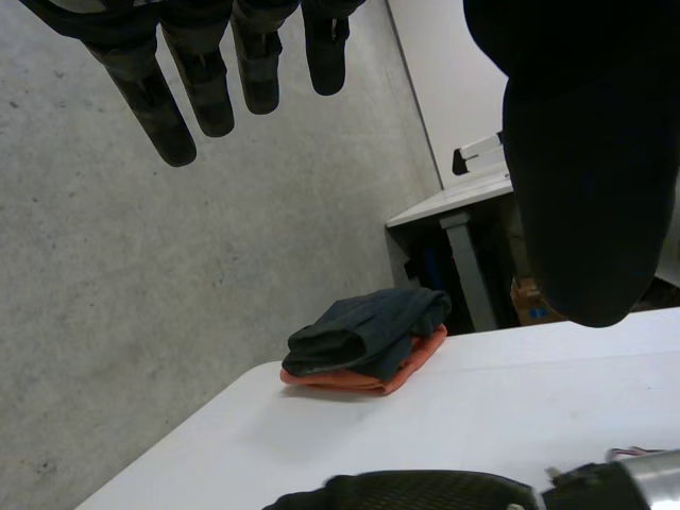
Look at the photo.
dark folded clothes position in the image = (367, 330)
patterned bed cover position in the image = no patterned bed cover visible
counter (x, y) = (478, 394)
